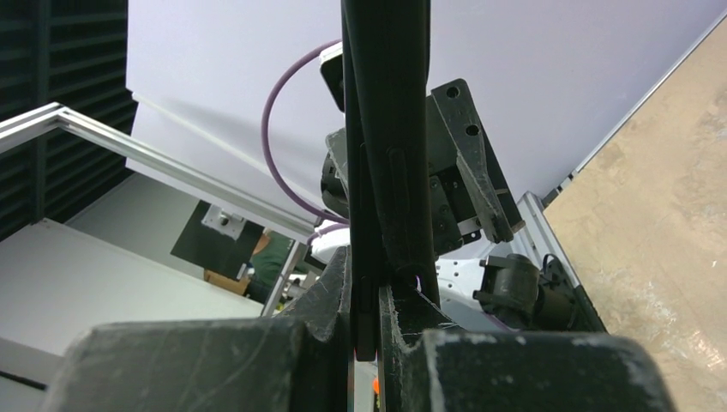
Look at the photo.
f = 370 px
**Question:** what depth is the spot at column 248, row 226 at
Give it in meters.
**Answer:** 1.196 meters

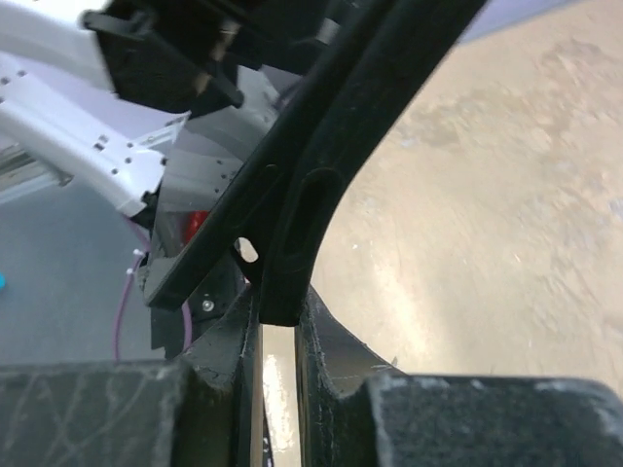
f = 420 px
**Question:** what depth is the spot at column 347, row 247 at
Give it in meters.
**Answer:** 0.517 meters

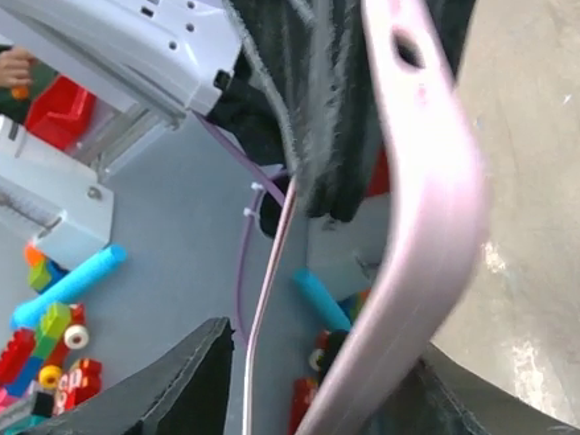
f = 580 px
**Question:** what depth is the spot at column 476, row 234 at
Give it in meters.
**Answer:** 0.072 meters

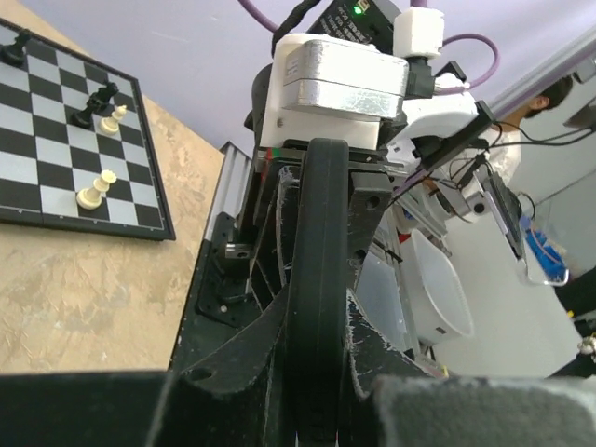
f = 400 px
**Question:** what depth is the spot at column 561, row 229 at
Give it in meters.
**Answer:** 2.639 meters

